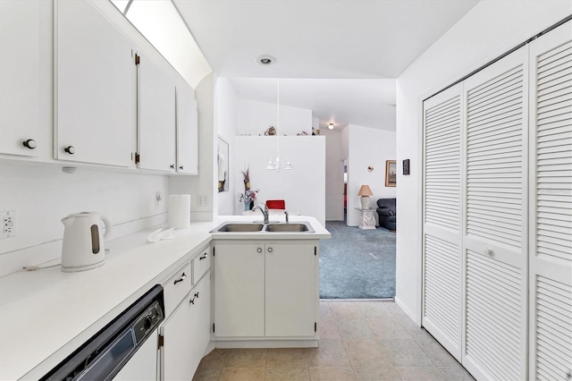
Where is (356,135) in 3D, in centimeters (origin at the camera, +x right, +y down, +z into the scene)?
(216, -169, 758)

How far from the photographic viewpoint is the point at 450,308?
1.85 m

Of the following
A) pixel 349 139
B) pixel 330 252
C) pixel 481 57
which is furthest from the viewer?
pixel 349 139

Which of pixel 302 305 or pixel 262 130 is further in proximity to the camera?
pixel 262 130

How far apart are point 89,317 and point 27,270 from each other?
67 cm

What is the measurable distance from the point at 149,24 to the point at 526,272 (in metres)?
2.89

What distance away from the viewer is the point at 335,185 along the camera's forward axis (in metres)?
8.48

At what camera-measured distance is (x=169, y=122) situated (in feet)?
6.07

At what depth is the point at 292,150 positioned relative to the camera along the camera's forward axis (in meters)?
5.93

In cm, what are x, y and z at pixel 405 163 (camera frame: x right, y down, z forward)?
(120, -27, 247)

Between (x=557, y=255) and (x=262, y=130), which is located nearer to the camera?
(x=557, y=255)

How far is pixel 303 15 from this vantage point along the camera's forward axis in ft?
5.57

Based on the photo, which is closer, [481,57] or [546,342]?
[546,342]

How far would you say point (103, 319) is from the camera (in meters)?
0.75

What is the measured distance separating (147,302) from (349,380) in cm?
145

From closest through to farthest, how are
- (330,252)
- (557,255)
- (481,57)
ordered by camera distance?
(557,255) → (481,57) → (330,252)

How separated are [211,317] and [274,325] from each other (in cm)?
49

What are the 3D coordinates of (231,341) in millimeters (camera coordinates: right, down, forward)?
(-429, 1196, 1953)

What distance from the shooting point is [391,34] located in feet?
6.22

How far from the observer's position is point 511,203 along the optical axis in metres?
1.35

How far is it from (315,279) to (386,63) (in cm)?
208

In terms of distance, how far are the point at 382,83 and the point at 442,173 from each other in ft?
9.80

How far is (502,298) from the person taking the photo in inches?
55.4
